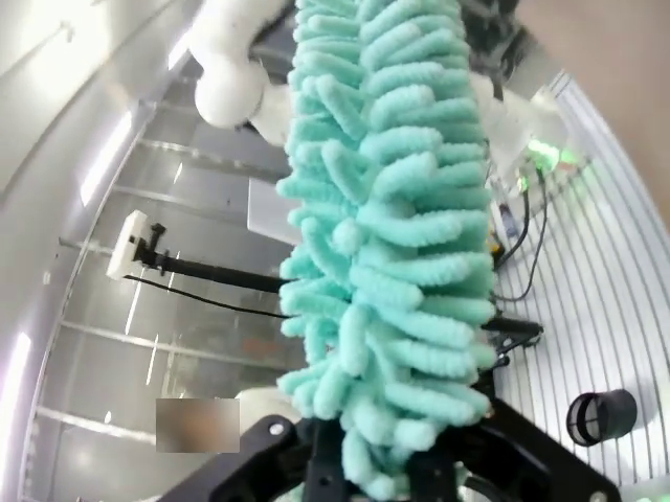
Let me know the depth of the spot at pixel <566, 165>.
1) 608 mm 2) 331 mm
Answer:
1) 608 mm
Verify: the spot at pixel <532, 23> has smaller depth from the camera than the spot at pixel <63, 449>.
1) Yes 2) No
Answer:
1) Yes
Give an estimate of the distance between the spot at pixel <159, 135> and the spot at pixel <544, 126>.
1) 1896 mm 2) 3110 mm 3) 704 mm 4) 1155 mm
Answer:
2) 3110 mm
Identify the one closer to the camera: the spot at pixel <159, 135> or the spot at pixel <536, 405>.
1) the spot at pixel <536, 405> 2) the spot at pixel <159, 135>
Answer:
1) the spot at pixel <536, 405>
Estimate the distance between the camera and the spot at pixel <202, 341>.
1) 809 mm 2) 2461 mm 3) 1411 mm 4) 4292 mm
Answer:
2) 2461 mm
